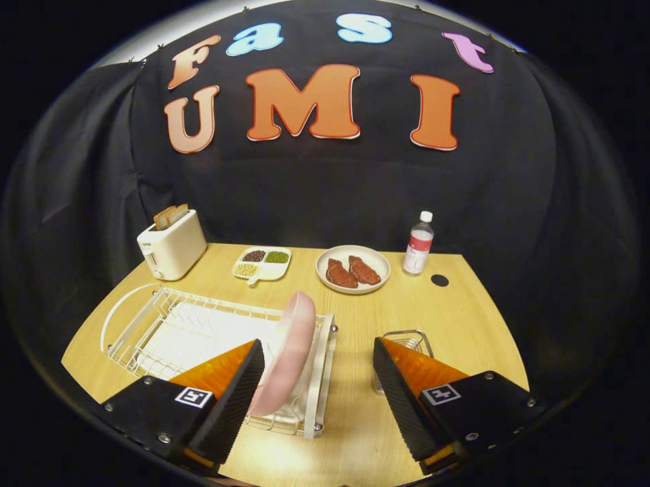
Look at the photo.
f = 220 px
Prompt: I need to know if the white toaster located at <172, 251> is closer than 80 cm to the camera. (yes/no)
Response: yes

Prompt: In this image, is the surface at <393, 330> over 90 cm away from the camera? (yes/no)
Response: no

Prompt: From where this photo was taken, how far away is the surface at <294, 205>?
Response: 70.2 cm

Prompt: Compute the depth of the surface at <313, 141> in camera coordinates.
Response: 58.6 cm

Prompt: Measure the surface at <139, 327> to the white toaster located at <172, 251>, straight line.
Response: 24.5 cm

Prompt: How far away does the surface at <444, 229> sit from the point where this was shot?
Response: 66.2 cm

